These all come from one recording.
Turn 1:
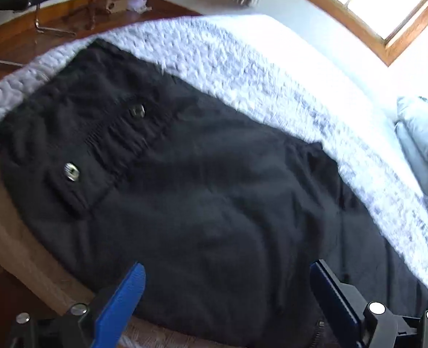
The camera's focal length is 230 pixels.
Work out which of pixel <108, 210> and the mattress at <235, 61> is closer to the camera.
pixel <108, 210>

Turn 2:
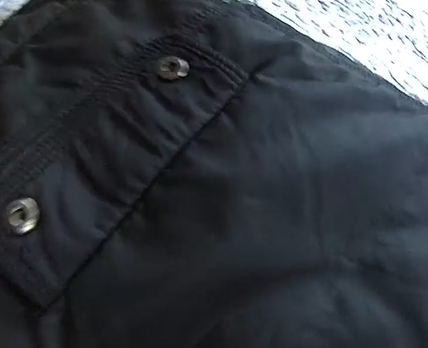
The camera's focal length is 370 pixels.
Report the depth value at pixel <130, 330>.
5.1 inches

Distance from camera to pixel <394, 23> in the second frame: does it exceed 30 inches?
no

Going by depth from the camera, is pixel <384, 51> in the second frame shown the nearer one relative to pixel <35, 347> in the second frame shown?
no

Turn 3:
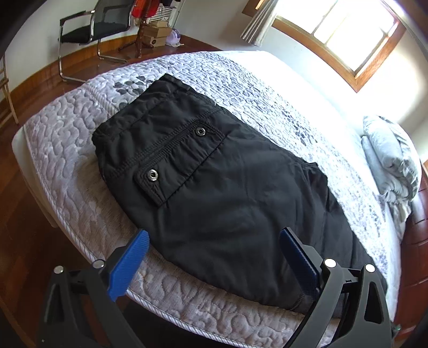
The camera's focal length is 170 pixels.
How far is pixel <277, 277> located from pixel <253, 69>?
33.7 inches

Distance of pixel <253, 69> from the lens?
26.2 inches

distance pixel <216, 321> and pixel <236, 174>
7.3 inches

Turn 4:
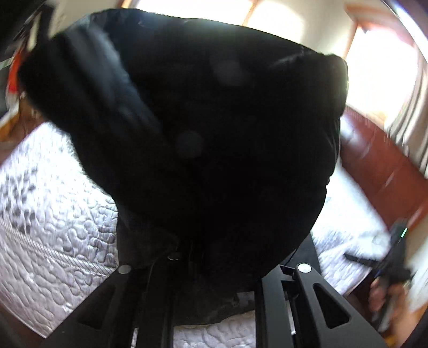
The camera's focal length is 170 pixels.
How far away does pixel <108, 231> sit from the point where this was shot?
8.8 inches

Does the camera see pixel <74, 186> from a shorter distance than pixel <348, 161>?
yes

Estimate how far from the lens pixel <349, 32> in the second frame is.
14.1 inches

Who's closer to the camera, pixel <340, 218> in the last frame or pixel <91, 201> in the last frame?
pixel <91, 201> in the last frame

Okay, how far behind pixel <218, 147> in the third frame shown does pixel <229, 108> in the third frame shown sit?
5.7 inches

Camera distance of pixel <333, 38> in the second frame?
13.0 inches

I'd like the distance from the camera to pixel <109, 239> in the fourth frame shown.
8.4 inches

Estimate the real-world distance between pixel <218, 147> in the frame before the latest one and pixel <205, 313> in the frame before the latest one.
8.0 inches

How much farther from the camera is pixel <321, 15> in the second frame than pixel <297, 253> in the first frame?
6.9 inches

